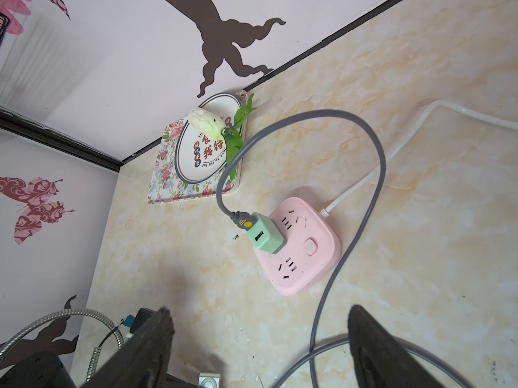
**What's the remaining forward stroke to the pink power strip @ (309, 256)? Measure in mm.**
144 mm

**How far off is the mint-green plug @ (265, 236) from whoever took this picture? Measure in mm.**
257 mm

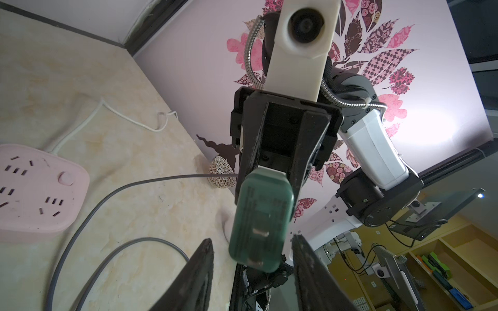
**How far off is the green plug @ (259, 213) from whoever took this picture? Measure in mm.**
85 mm

